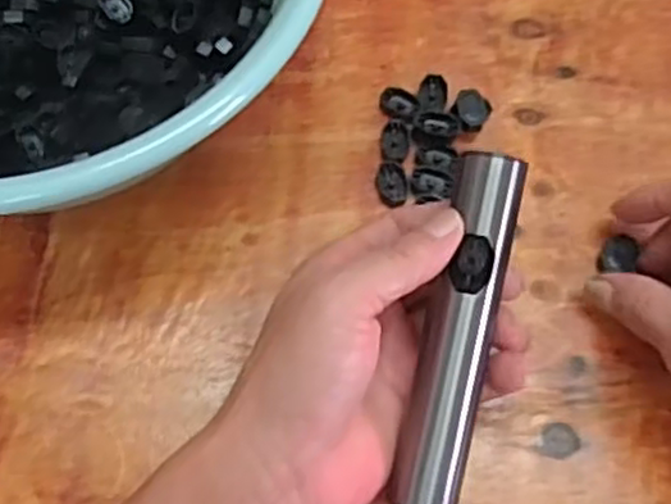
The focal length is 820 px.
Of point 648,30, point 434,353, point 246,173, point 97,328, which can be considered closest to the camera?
point 434,353

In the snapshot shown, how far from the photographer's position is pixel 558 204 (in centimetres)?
42.0

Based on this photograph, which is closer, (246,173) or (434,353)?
(434,353)

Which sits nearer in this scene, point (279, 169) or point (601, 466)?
point (601, 466)

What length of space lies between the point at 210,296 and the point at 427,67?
169mm

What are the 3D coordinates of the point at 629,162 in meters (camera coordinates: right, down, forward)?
(0.140, -0.045, 0.431)

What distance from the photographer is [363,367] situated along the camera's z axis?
30.6 cm

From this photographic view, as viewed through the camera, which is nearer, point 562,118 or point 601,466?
point 601,466

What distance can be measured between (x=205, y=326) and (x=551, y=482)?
0.518 ft

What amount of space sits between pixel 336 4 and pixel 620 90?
0.503 ft

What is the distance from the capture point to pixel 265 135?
0.42 m

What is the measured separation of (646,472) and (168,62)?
0.908 ft

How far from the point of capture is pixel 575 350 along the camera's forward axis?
0.39 meters

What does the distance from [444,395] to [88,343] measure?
156mm

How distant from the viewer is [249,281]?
0.39m

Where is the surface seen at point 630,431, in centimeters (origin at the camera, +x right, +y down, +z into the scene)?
(12.1, 7.4, 38.0)

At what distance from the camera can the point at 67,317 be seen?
0.37 m

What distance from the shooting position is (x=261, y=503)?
0.962 ft

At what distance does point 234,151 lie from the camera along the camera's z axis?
415 millimetres

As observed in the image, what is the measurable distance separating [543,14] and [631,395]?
0.672 ft

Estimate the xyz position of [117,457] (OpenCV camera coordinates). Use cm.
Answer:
(-9.3, 8.7, 34.7)

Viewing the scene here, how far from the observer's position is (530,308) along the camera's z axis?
0.40 m

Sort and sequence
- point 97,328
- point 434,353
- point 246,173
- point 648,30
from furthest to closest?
point 648,30
point 246,173
point 97,328
point 434,353
